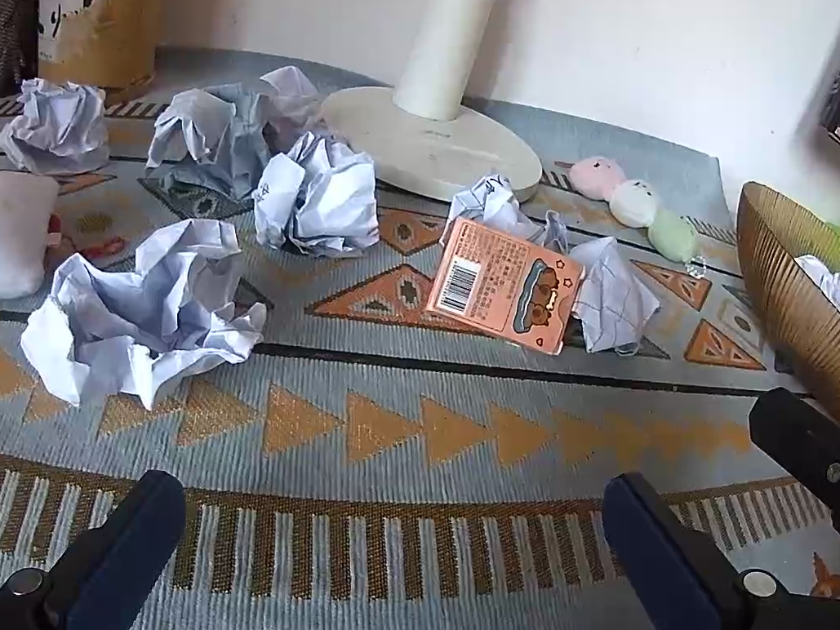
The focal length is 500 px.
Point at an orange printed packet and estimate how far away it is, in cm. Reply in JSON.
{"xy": [510, 289], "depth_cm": 19.0}
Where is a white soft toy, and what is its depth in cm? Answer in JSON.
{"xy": [633, 200], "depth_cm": 31.8}
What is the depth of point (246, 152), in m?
0.201
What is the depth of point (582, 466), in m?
0.170
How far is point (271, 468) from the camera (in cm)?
14.2
